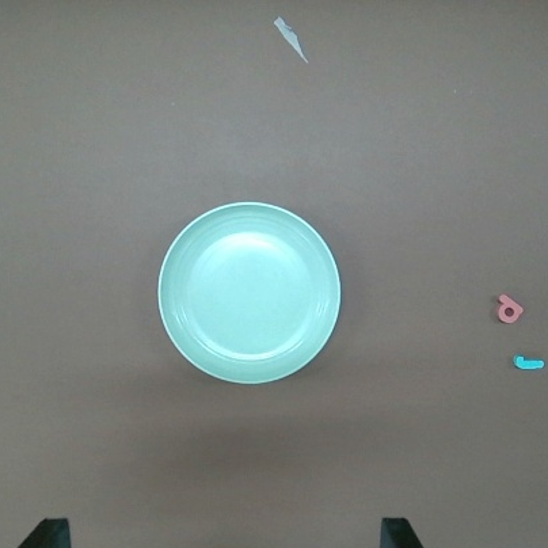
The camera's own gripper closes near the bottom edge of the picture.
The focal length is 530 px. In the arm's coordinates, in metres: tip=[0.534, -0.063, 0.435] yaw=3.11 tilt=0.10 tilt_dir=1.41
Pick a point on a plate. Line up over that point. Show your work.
Plate: pixel (248, 290)
Spot straight below the gripper: (255, 314)
Offset right in the image ≈ -0.008 m
Offset up in the image ≈ 0.027 m
Image right, in the arm's axes = (cos(yaw), sin(yaw)) = (cos(3.11), sin(3.11)) = (-1.000, 0.032)
Image up, in the arm's axes = (-sin(yaw), cos(yaw)) = (-0.032, -1.000)
Move = offset right × image right + offset up × image up = -0.008 × (-1.000, 0.032) + 0.027 × (-0.032, -1.000) = (0.007, -0.027) m
Target = tip + move = (0.534, -0.063) + (0.007, -0.027) = (0.541, -0.090) m
Distance to move = √(0.007² + (-0.027)²) = 0.028 m
Lined up to begin with (within 0.02 m)? 0.028 ≥ 0.02, so no
